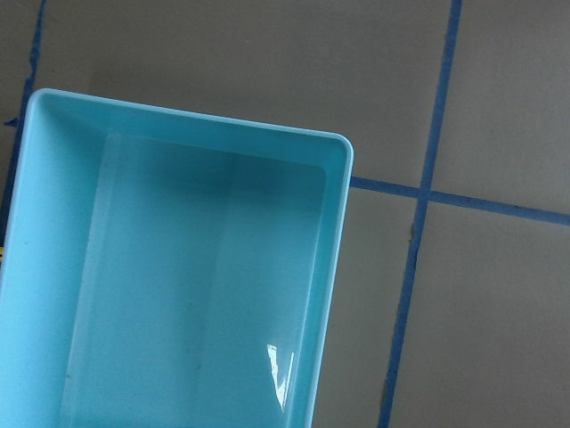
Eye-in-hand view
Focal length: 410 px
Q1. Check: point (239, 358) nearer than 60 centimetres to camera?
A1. yep

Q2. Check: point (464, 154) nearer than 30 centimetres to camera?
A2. nope

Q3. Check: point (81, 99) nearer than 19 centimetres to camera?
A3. nope

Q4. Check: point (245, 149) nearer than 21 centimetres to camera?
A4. nope

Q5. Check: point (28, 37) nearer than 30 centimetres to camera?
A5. nope

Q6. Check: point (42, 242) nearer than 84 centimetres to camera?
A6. yep

